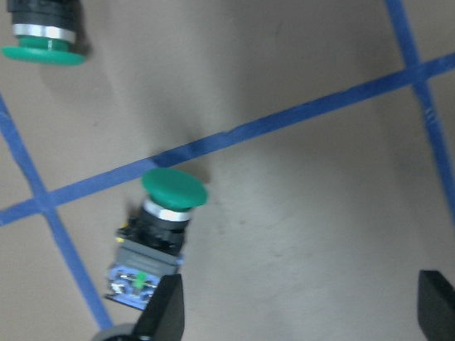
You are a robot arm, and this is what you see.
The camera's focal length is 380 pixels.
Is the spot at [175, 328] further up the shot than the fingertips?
No.
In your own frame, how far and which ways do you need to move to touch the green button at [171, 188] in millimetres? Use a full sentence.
My fingers reach the green button at [171, 188] once I move 65 millimetres to the left, 28 millimetres up and 52 millimetres forward.
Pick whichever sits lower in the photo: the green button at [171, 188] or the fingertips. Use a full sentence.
In the photo, the fingertips appear lower than the green button at [171, 188].
